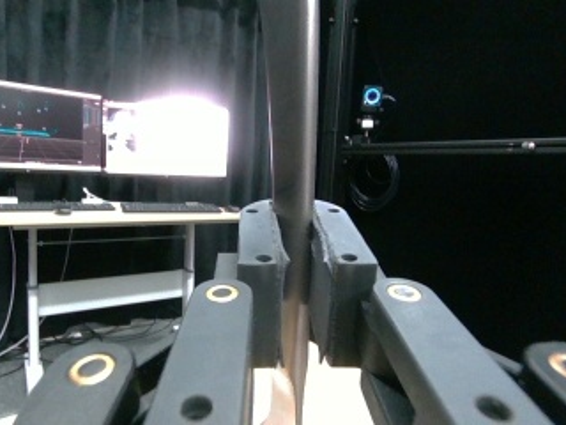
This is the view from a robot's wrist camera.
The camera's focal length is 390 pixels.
Query: What's the distance from my viewpoint to the spot at (147, 165) (metres)?
Result: about 1.83 m
Query: Which is nearer to the camera, would you say: the spot at (163, 151) or the spot at (308, 77)?
Result: the spot at (308, 77)
Query: What's the depth to the spot at (206, 239) (metres)?
Result: about 2.31 m
Query: Say whether the spot at (85, 112) is located less than 0.8 m from the camera that shot this. Write 1 for yes and 0 for no.
Result: 0
Query: What's the z-distance of the spot at (78, 131) from the camera (metres)?
Result: about 1.64 m
Query: the depth at the spot at (80, 293) (metres)?
Result: about 1.69 m
Query: What's the length of the vector from the spot at (78, 131) to the spot at (163, 151) (metres)?
Result: about 0.39 m
